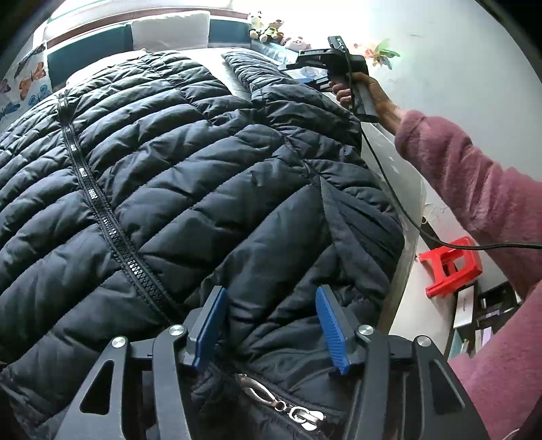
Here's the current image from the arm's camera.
Tell me if the black zipper at (112, 230) is farther away than the surface at (210, 169). Return a boolean.
False
The surface at (437, 287): how much farther than the surface at (133, 285)?
Roughly 101.7 centimeters
Now find how far the black zipper at (112, 230) is from the surface at (309, 273).
Roughly 13.7 centimeters
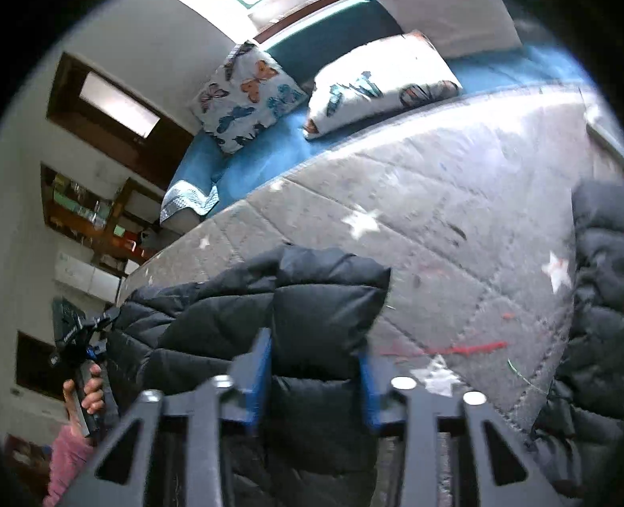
Tell me if the grey quilted star-print mattress cover at (449, 218) is farther away than the black padded puffer jacket at (310, 305). Return a boolean.
True
The surface at (294, 138): how much farther than the surface at (241, 213)?
Roughly 72.3 centimeters
Now find how far the grey quilted star-print mattress cover at (449, 218) is from the black padded puffer jacket at (310, 305).
Roughly 10.1 centimeters
